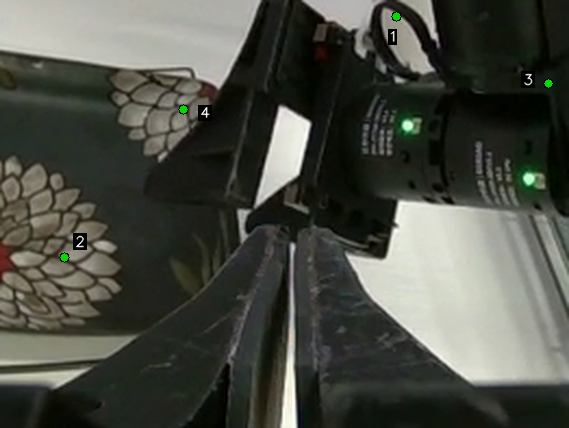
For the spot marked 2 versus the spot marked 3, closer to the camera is the spot marked 3.
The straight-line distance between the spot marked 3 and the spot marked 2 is 0.276 meters.
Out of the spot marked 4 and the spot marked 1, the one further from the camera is the spot marked 4.
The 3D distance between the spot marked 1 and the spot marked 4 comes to 0.187 meters.
